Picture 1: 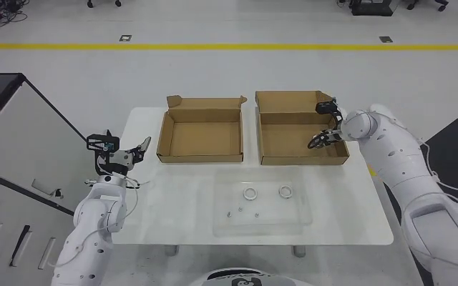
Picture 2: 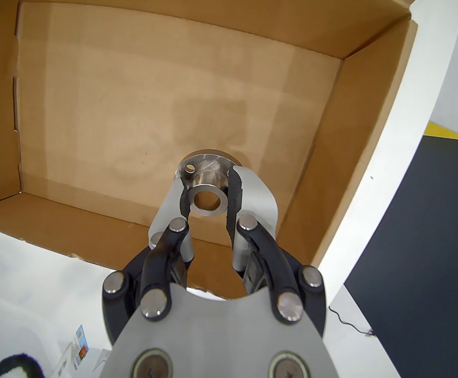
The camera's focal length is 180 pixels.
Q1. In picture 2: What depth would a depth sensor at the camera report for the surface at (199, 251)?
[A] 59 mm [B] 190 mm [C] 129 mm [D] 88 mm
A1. B

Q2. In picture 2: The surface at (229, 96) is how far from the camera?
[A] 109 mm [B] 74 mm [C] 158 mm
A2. C

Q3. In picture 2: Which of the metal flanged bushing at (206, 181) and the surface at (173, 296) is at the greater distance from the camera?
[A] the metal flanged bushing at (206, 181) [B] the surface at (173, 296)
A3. A

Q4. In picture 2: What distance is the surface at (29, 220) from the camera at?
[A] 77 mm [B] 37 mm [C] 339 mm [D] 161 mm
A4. D

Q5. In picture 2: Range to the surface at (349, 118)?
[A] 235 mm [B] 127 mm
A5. B

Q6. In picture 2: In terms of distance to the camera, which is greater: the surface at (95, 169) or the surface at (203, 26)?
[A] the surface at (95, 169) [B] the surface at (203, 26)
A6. A

